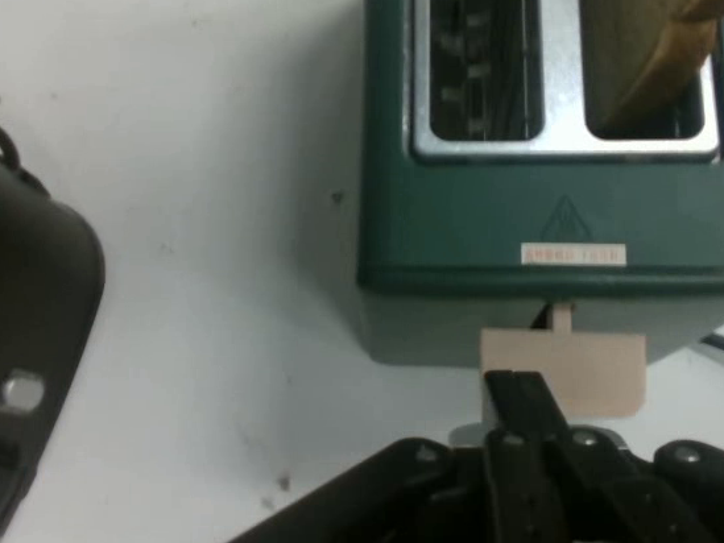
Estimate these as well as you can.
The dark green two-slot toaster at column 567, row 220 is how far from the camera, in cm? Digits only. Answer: 23.0
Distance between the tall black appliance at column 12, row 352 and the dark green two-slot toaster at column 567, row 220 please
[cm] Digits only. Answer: 23.7
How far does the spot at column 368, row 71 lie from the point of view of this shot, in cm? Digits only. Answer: 24.9
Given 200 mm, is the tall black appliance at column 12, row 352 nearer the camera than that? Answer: no
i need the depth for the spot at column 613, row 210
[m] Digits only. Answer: 0.230
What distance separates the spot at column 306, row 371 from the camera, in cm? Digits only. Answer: 38.2
